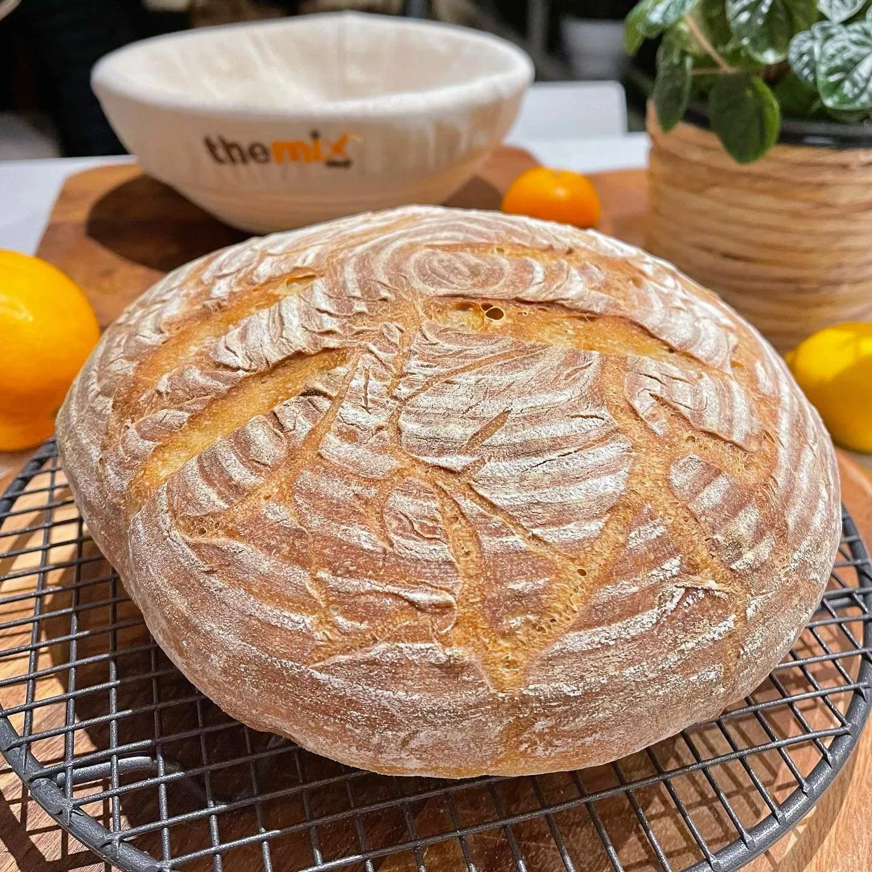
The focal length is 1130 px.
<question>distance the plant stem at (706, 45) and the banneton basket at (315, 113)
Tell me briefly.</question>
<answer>~19.4 centimetres</answer>
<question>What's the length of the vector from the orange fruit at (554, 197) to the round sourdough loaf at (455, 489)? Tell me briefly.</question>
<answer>30.5 centimetres</answer>
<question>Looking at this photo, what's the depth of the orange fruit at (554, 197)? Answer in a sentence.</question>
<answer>I'd estimate 63.8 centimetres.</answer>
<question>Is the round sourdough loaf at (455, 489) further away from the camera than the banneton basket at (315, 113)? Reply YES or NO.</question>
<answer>NO.</answer>
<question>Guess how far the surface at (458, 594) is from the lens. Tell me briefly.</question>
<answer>Roughly 37.0 centimetres.</answer>
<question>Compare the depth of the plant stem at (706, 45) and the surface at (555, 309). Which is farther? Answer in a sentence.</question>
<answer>It would be the plant stem at (706, 45).</answer>
